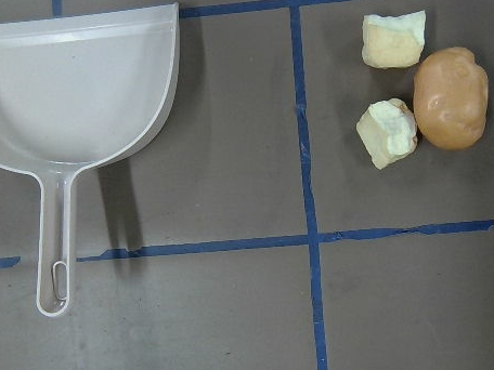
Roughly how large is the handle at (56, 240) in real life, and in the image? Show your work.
True size ≈ 12.7 cm
Edge pixels: (56, 174), (56, 315)
Apparent size = 315 − 174 = 141 px
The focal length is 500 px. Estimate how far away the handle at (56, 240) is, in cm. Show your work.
Distance from the camera = focal length × true size ÷ apparent size = 500 × 12.7 ÷ 141 = 45.0 cm
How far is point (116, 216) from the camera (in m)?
0.51
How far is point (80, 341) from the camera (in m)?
0.52
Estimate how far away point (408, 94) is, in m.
0.50
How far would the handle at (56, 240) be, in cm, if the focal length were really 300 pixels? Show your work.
Distance from the camera = focal length × true size ÷ apparent size = 300 × 12.7 ÷ 141 = 27.0 cm
